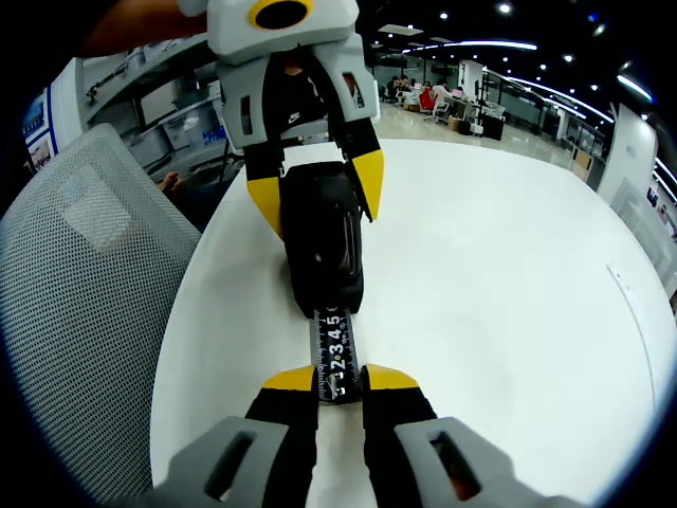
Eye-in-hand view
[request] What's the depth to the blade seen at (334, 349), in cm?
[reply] approx. 12.5 cm
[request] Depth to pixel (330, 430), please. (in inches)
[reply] approx. 3.9 in
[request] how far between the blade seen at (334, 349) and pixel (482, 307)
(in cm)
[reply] approx. 11.8 cm
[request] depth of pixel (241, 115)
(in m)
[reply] approx. 0.105 m
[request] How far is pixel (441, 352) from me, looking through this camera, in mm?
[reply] approx. 128 mm
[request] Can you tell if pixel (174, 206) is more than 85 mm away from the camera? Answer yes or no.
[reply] yes
